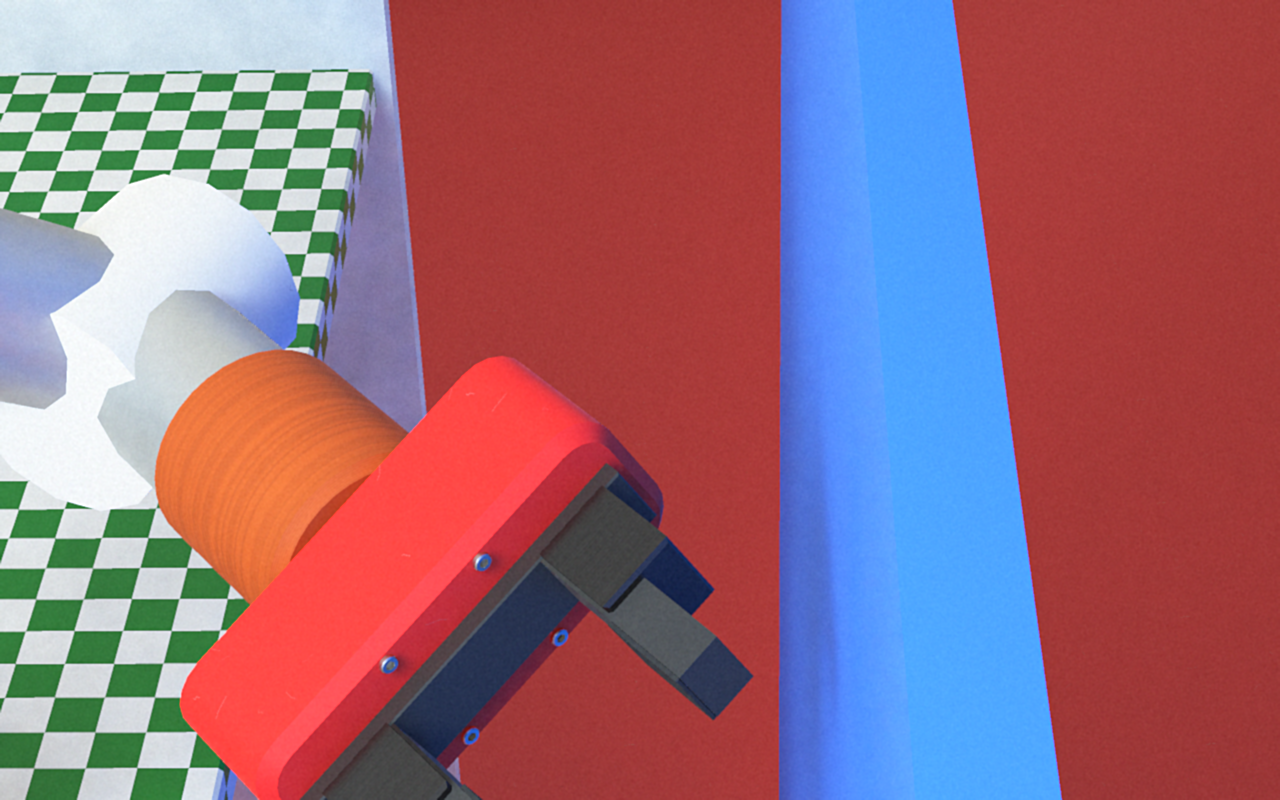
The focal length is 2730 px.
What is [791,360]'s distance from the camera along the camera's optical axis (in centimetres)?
133.8

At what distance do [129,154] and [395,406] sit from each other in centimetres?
29.2

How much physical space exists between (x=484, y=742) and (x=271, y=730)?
1.54 metres

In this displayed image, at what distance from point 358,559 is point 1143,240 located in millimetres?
2168

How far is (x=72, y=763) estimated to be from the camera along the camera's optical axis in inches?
45.03

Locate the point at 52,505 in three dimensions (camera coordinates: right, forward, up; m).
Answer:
(-0.277, 1.285, -0.050)

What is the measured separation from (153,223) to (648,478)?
188 millimetres

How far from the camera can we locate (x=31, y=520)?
1277mm

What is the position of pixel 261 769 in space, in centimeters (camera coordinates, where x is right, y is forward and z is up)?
(-9.2, 66.6, -9.0)

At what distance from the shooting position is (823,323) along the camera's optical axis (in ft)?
2.61

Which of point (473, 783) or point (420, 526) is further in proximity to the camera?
point (473, 783)

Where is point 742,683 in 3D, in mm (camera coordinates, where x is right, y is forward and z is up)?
(25, 656, -68)

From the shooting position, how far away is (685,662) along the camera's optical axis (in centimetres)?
64.2

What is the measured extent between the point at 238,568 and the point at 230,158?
849mm

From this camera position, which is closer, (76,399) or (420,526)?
(420,526)

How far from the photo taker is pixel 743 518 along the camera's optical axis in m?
2.42

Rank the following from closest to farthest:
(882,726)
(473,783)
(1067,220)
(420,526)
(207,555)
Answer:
(882,726)
(420,526)
(207,555)
(473,783)
(1067,220)

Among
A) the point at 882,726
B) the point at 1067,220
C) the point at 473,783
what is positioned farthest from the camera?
the point at 1067,220

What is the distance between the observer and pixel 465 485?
0.68m

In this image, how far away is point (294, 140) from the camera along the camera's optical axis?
1.55 m

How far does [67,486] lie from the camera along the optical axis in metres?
0.80

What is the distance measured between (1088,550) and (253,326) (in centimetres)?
167.3
